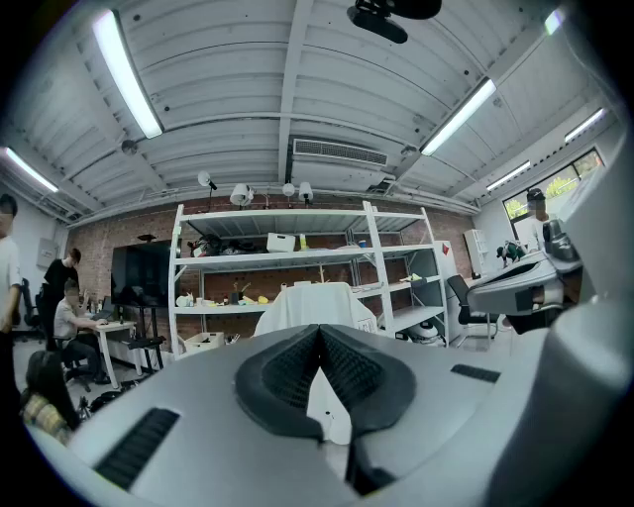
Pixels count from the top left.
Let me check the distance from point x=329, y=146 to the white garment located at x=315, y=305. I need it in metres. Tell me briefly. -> That's roughly 1.72 m.
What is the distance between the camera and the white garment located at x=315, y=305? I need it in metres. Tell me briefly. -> Approximately 0.53 m.
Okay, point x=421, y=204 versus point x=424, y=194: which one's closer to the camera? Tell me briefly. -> Point x=424, y=194 sits closer.
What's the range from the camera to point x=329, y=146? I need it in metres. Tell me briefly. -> 1.49 m from the camera.
